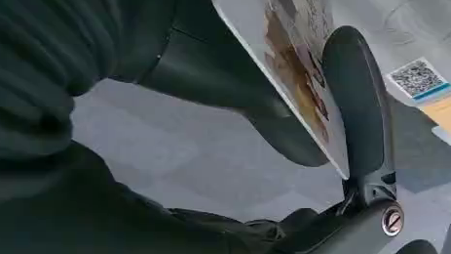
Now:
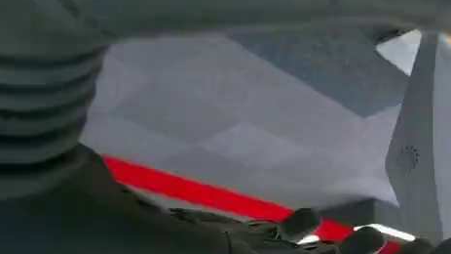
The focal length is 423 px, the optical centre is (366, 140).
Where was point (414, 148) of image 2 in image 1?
out of view
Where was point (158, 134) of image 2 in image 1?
[206, 200]
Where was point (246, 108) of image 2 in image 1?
[294, 180]
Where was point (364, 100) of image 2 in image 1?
[416, 175]
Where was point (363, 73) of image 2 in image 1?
[416, 151]
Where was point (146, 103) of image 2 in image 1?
[197, 172]
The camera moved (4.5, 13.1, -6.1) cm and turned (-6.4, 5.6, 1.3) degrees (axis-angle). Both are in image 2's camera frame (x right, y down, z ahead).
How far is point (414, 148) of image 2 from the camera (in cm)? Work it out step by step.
Match in image 1: out of view, so can't triangulate
Depth by eye ≈ 133.7 cm
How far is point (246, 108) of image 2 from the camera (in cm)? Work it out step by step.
Match in image 1: (294, 180)
Lens distortion: small
Without the rotation = (294, 180) rotated by (6.4, -5.6, -1.3) degrees = (251, 135)
Shift in y = 135 − 108 = 27 px
Pixels from centre = 135 − 140 = -5 px
Depth = (focal length × move down − pixels from centre × move ahead) / shift = (423 × 13.1 − (-5) × (-6.1)) / 27 = (5541.3 − 30.5) / 27 = 5510.8 / 27 = 204.1 cm
